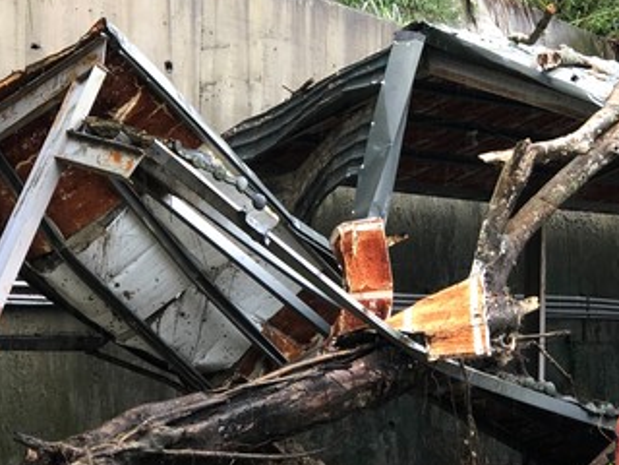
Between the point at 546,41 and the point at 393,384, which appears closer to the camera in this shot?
the point at 393,384

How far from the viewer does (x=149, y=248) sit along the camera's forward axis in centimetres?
1059

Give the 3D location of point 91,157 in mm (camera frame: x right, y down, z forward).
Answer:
(-1286, -443, 9223)

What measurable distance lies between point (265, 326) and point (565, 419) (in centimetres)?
226

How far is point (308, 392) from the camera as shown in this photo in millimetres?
9976

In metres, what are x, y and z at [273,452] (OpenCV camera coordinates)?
(-0.25, 1.56, 11.11)

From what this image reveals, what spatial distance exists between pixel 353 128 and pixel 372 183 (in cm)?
100

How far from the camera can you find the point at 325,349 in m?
10.4

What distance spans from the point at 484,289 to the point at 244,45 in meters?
3.67

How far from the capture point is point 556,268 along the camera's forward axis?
16208 mm

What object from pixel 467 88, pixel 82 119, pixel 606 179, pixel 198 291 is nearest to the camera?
pixel 82 119

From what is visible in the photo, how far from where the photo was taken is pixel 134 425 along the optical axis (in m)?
9.41

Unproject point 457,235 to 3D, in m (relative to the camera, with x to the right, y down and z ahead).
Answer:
(1.50, 0.03, 15.56)

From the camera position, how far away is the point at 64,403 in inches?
463

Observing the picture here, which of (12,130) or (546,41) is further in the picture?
(546,41)

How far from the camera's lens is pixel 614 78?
41.5 ft

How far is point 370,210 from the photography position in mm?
11419

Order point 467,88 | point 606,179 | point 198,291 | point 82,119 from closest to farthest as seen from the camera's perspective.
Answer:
point 82,119 → point 198,291 → point 467,88 → point 606,179

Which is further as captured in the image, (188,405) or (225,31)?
(225,31)

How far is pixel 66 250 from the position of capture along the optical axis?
1040cm

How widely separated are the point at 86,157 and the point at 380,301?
7.60 ft

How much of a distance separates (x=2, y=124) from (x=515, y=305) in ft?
12.4

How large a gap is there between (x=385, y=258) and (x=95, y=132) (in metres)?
2.27
